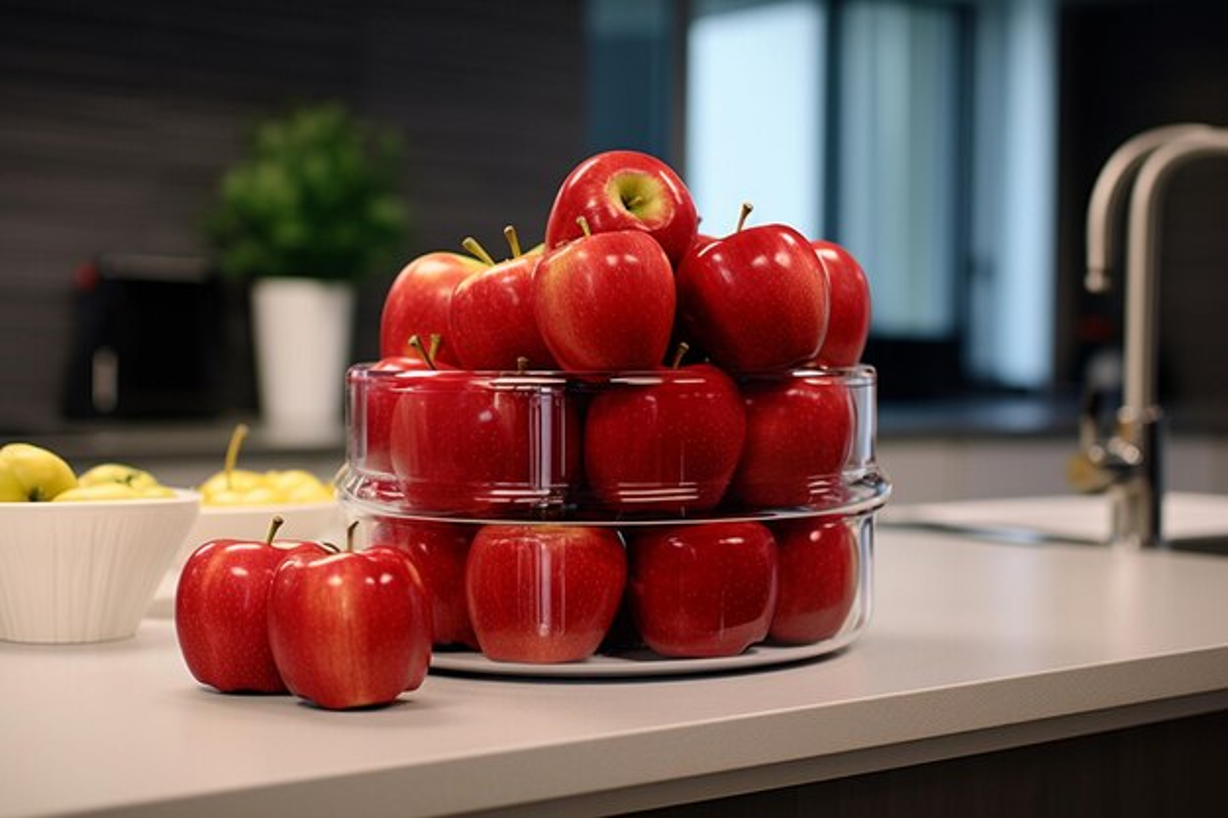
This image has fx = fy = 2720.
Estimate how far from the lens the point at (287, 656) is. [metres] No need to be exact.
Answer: 1.2 m
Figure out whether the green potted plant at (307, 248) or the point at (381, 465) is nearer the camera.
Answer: the point at (381, 465)
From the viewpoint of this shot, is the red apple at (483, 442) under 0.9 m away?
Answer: no
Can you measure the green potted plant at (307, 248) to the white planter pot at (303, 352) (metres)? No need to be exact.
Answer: 0.1 m
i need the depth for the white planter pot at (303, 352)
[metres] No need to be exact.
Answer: 2.9 m
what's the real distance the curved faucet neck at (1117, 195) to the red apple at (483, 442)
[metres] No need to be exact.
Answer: 0.7 m
